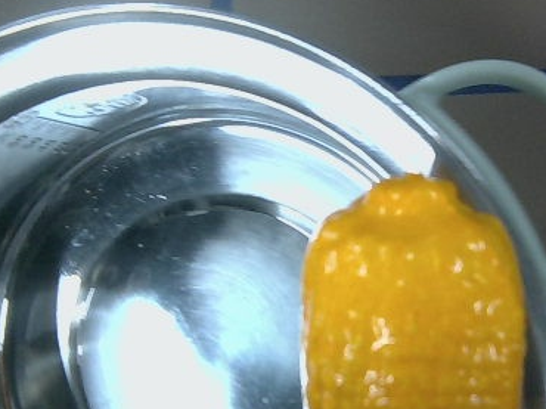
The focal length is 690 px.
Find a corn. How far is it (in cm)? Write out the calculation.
Pixel: (413, 288)
Opposite edges: (304, 371), (521, 371)
Size in the image = 521 - 304 = 217 px
Real size ≈ 4.0 cm
Depth = focal length · real size / size in the image = 690 · 4.0 / 217 = 12.7 cm
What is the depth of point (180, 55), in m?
0.17
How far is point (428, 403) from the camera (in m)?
0.12
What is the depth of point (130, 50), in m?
0.18
